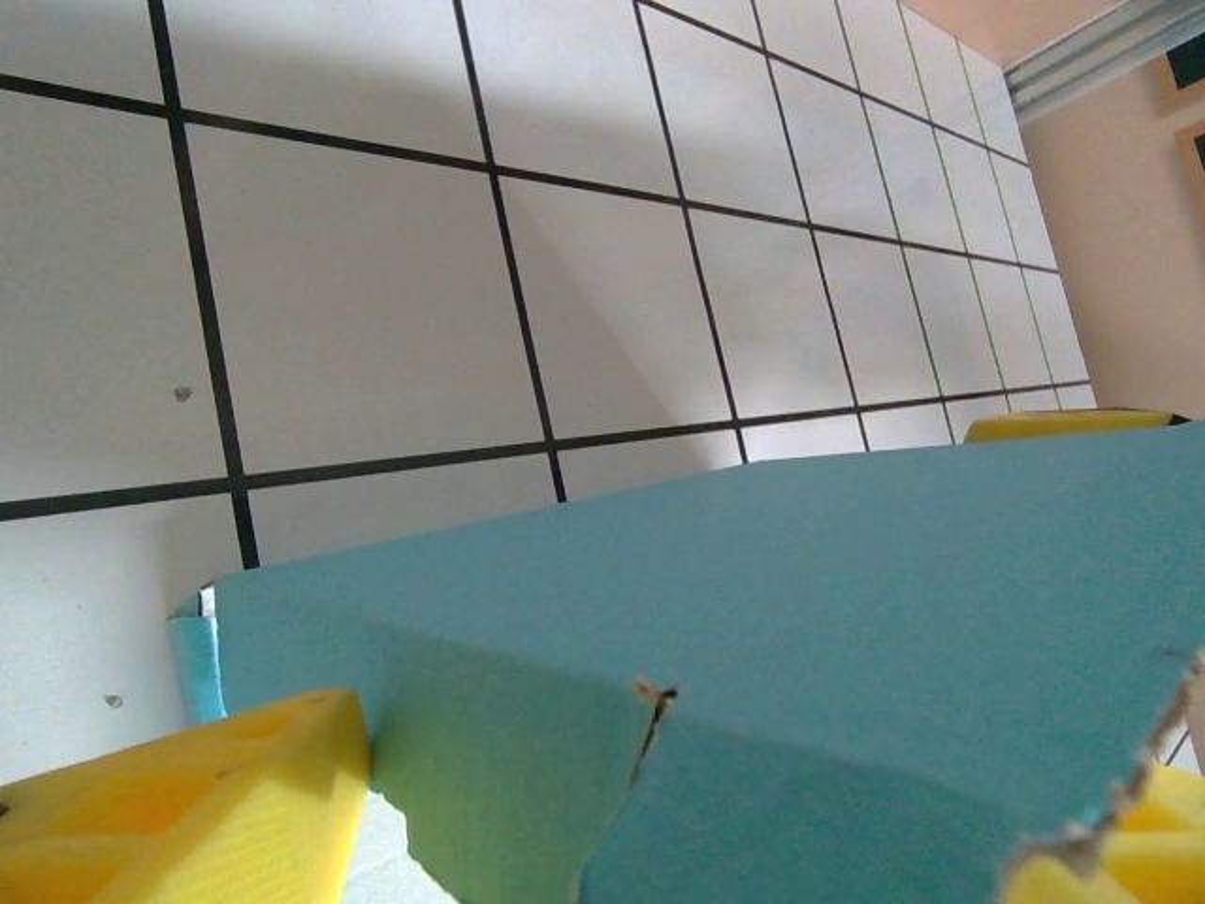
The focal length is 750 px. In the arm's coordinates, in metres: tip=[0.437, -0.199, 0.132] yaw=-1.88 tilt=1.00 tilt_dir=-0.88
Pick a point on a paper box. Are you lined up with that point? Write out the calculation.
Paper box: pixel (850, 643)
Where the gripper would land if lowered vertically: (285, 714)
Gap right in the picture ≈ 0.003 m
Gap up in the picture ≈ 0.008 m
Picture right, in the arm's axes = (cos(yaw), sin(yaw)) = (cos(-1.88), sin(-1.88)) = (-0.304, -0.953)
Picture up, in the arm's axes = (-sin(yaw), cos(yaw)) = (0.953, -0.304)
Move = gap right * picture right + gap up * picture up = 0.003 * (-0.304, -0.953) + 0.008 * (0.953, -0.304) = (0.007, -0.005) m
Goal = tip + move = (0.437, -0.199) + (0.007, -0.005) = (0.444, -0.204) m
Distance to move = sqrt(0.007^2 + (-0.005)^2) = 0.009 m
Lined up (within 0.02 m)? 0.009 < 0.02, so yes
